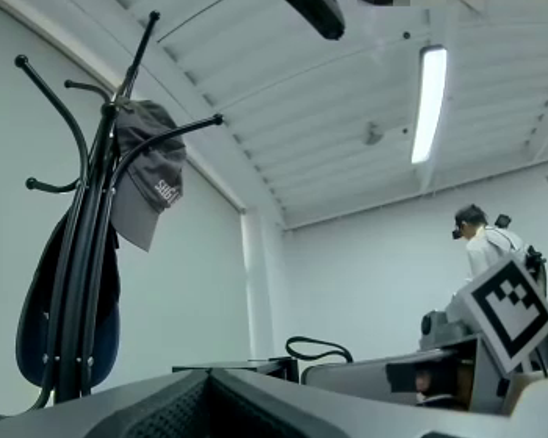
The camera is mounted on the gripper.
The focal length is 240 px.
farther target (the spot at column 152, row 313, the spot at column 75, row 169):
The spot at column 152, row 313
spatial distance the spot at column 240, row 63 to the spot at column 10, row 312:
198 centimetres
dist the spot at column 75, row 169 to the spot at column 318, row 333:
287 centimetres
